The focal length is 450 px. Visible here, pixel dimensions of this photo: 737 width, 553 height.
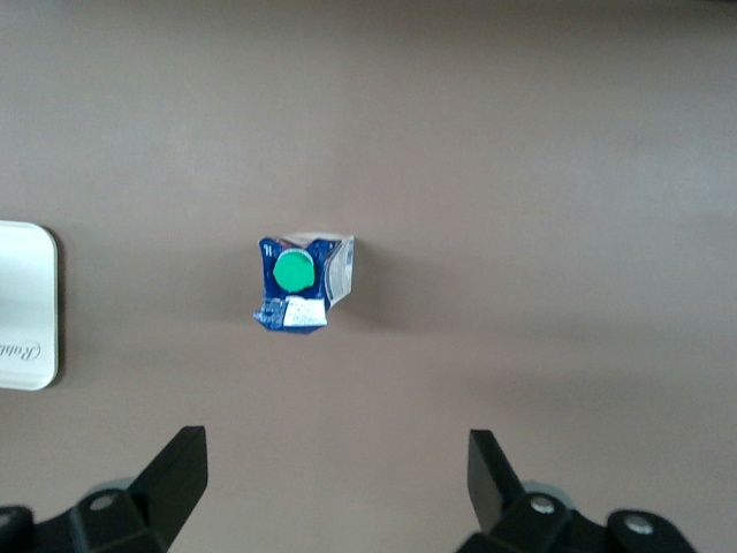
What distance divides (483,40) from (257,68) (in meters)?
0.269

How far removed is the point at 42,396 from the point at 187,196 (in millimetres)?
343

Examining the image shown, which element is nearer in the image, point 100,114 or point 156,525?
point 156,525

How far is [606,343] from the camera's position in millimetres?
555

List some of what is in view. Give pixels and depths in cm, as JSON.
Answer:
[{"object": "tray", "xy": [23, 305], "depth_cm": 57.5}, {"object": "milk", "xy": [301, 281], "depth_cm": 36.2}]

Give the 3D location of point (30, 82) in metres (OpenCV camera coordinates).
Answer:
(-0.422, -0.243, 0.547)

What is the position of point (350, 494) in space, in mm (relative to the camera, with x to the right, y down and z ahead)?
(-28, 291, 596)

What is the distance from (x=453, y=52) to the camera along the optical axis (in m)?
0.520

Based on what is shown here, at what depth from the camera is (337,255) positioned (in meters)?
0.443

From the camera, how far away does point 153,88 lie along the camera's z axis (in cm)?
54.1

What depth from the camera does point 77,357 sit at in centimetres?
58.9

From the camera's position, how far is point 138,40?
53.5 cm

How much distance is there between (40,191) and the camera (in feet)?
1.850

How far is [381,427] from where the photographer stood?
58.3 centimetres

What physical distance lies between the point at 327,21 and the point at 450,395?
1.582ft

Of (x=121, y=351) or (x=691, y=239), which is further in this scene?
(x=121, y=351)

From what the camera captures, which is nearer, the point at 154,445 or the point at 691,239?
the point at 691,239

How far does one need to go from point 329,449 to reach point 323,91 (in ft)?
1.493
